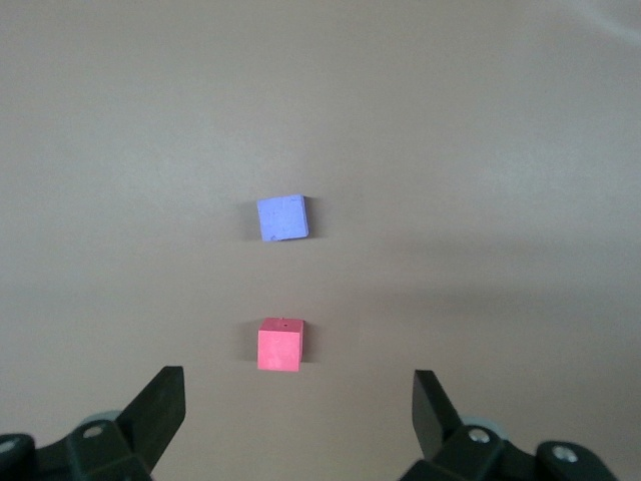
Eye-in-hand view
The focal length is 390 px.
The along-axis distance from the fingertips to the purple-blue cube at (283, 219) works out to 37.9 cm.
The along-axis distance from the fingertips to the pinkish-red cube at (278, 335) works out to 38.3 cm.
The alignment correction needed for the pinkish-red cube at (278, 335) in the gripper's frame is 5.4 cm left and 10.1 cm down.
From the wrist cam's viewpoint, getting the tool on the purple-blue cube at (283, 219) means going up.
